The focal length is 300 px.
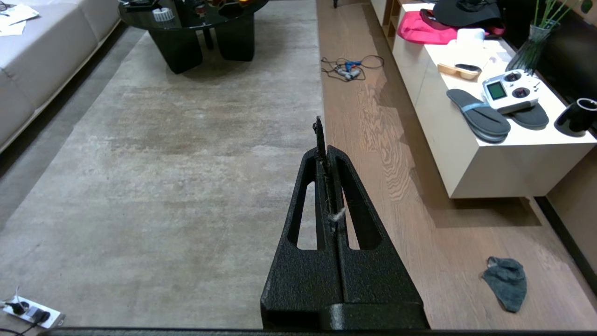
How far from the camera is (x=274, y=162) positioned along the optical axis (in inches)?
57.80

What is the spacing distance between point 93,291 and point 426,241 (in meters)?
1.26

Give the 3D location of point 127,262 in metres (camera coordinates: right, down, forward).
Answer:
(-0.663, 0.327, 1.168)

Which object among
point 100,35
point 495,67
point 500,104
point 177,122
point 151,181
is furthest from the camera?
point 100,35

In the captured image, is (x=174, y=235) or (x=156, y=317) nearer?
(x=156, y=317)

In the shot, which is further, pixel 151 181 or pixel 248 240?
pixel 151 181

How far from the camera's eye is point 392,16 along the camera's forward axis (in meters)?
2.09

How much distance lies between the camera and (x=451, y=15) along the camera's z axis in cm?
147.8

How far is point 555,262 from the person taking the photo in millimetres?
1114

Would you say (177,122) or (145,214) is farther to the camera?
(177,122)

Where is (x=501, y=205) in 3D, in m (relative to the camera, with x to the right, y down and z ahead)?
(0.862, 0.118, 1.279)

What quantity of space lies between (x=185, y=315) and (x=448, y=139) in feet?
3.81

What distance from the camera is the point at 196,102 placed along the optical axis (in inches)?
70.53

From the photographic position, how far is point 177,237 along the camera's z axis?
1.23 metres

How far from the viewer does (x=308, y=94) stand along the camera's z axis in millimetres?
1805

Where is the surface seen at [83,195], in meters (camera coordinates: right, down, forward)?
(-0.984, 0.081, 1.379)

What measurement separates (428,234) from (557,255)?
0.46 metres

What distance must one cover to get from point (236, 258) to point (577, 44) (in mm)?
1488

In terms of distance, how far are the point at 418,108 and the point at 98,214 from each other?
61.29 inches

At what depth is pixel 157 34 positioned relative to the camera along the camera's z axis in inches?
68.55

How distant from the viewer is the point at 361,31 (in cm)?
230.4

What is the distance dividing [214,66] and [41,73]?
0.94 m

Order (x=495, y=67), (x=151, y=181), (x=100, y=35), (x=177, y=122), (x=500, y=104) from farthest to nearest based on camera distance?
1. (x=100, y=35)
2. (x=177, y=122)
3. (x=151, y=181)
4. (x=495, y=67)
5. (x=500, y=104)
